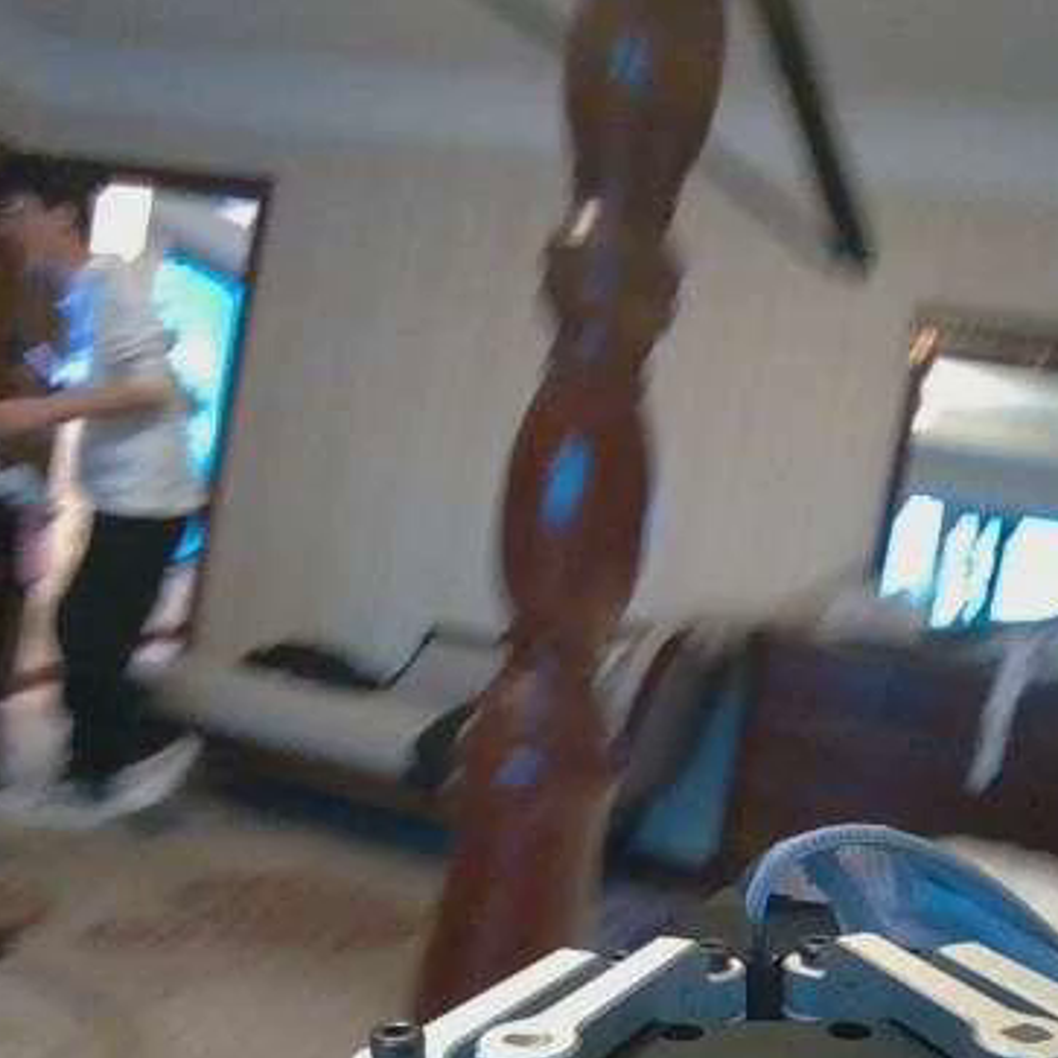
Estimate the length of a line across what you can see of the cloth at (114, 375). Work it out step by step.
Physical span ~ 63.2 cm
Edge pixels: (89, 265), (147, 518)
Span in the image = sqrt((147 - 89)**2 + (518 - 265)**2) = 260 px
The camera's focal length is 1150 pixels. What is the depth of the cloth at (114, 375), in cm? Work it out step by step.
Depth = focal length * physical span / span in the image = 1150 * 63.2 / 260 = 279.5 cm
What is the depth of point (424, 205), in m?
3.972
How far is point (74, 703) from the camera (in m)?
3.153
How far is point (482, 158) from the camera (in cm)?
391.6
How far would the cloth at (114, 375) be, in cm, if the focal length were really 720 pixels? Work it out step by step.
Depth = focal length * physical span / span in the image = 720 * 63.2 / 260 = 175.0 cm
